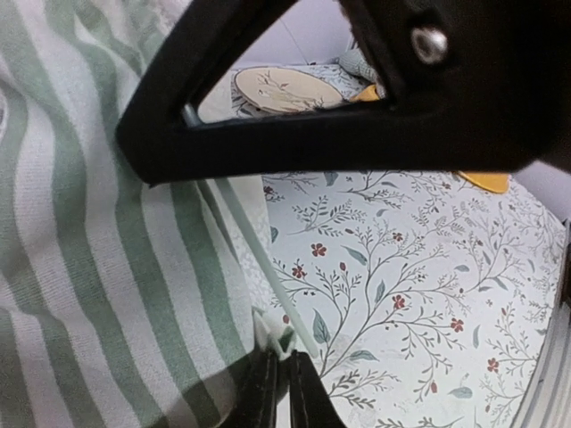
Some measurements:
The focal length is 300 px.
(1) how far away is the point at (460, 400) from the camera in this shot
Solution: approx. 206 millimetres
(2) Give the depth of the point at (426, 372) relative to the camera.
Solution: approx. 224 millimetres
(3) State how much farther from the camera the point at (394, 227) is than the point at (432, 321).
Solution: approx. 83 millimetres
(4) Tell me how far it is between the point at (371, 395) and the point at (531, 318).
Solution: approx. 259 millimetres
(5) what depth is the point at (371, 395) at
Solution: approx. 205 millimetres
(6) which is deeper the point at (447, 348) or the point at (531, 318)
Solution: the point at (531, 318)
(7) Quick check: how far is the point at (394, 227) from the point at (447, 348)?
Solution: approx. 154 millimetres
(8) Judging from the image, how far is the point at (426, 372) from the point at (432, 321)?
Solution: approx. 56 millimetres
